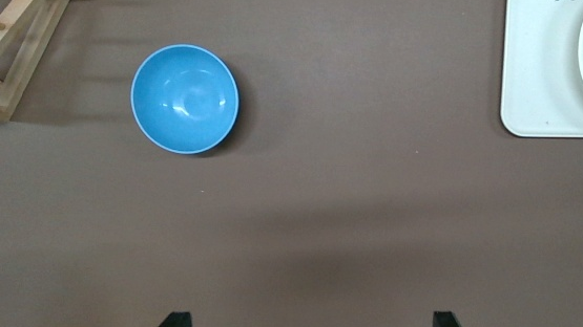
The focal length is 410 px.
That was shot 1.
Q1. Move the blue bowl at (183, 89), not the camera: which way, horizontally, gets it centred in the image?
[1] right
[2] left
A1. [1] right

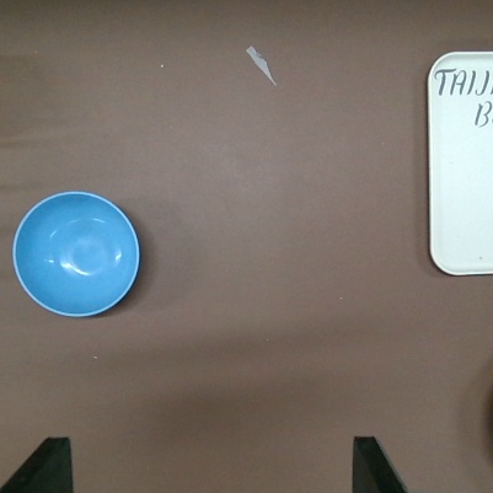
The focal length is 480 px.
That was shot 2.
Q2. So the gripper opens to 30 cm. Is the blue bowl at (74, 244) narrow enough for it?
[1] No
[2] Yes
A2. [2] Yes

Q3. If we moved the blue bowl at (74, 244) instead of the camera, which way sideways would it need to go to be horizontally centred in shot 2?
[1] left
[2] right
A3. [2] right

